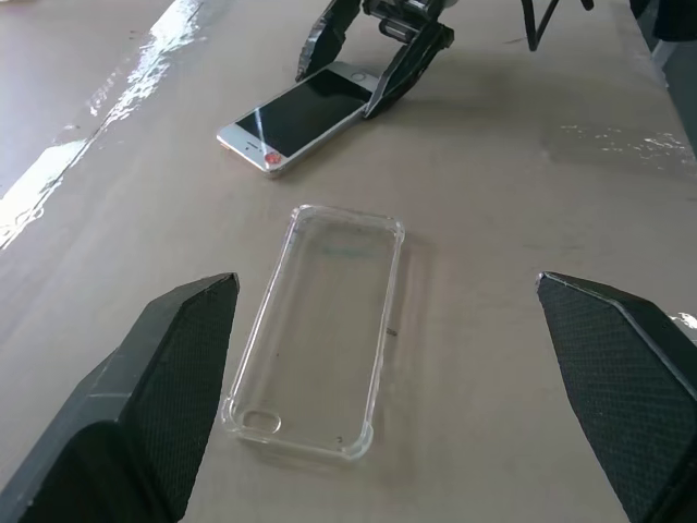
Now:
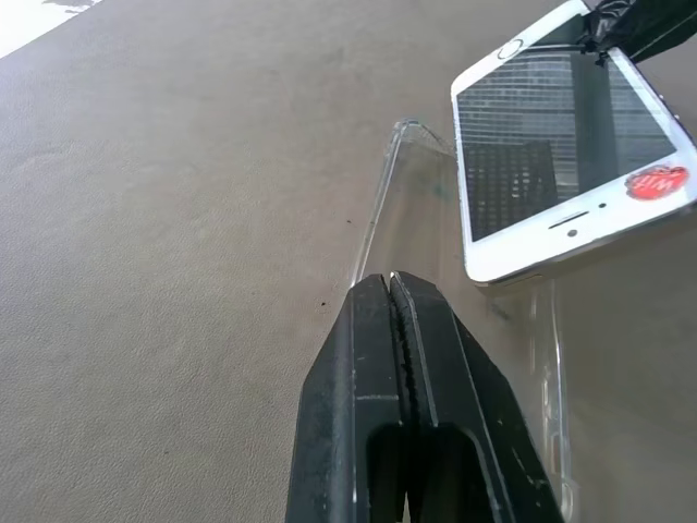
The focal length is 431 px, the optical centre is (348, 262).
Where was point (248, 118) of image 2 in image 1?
[218, 239]
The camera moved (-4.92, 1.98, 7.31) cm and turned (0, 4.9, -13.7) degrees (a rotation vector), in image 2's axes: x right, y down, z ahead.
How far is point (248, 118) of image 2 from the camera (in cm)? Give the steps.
Same point in image 1: (218, 239)
Lens distortion: small
With the camera's turn undone = (218, 239) rotated by (0, -4.9, 13.7) degrees = (187, 203)
Parallax in y = 203 - 118 = 85 px
Pixels from centre = 203 - 262 = -59 px
Depth = (focal length · move down - pixels from centre · move ahead) / parallax = (431 · 1.98 - (-59) · 7.31) / 85 = (853.38 - (-431.29)) / 85 = 1284.67 / 85 = 15.1 cm
